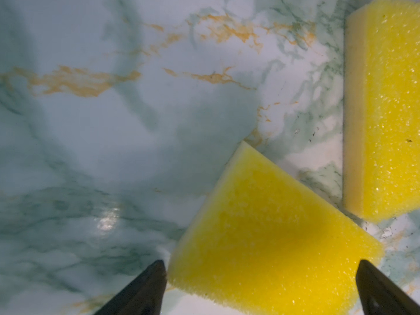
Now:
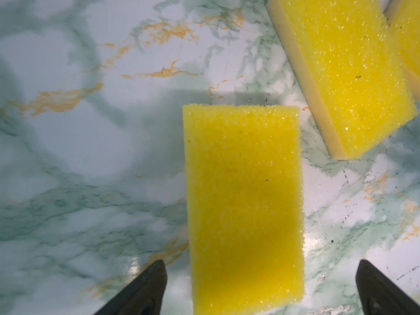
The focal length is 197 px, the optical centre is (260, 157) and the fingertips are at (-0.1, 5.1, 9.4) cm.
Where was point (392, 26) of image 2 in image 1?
out of view
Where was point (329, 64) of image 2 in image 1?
[388, 114]
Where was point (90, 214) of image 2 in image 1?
[94, 224]
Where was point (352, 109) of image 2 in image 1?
[390, 171]
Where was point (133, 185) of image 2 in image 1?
[149, 200]
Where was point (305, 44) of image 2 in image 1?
[373, 82]
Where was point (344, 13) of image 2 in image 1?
out of view
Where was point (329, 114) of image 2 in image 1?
[364, 165]
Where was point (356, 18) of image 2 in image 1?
out of view
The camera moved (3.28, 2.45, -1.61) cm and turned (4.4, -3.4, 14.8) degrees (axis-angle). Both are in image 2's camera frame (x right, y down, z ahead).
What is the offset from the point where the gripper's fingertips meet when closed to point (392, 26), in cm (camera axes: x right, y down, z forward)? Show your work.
Same point in image 1: out of view, so can't triangulate
Depth ≈ 14.6 cm
Right of the camera ≈ 9.8 cm
Down from the camera ≈ -9.1 cm
From the fingertips = (right, down, depth) - fingertips = (9.8, -9.1, 14.6) - (-0.1, 5.1, 9.4) = (9.9, -14.2, 5.2) cm
Would the fingertips close on that exact spot? no
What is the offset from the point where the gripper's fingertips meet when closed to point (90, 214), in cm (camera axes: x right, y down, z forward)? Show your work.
Same point in image 1: (94, 224)
Lens distortion: small
Without the rotation = (94, 224) rotated by (-4.4, 3.4, -14.8) degrees = (131, 277)
Parallax in y = 277 - 214 = 63 px
Pixels from centre = 277 - 157 = 120 px
Depth = (focal length · move down - pixels from centre · move ahead) / parallax = (197 · 2.45 - 120 · (-1.61)) / 63 = (482.65 - (-193.2)) / 63 = 675.85 / 63 = 10.7 cm
Right of the camera ≈ -9.3 cm
Down from the camera ≈ 2.9 cm
From the fingertips = (right, down, depth) - fingertips = (-9.3, 2.9, 10.7) - (-0.1, 5.1, 9.4) = (-9.2, -2.2, 1.3) cm
Would the fingertips close on that exact spot? no
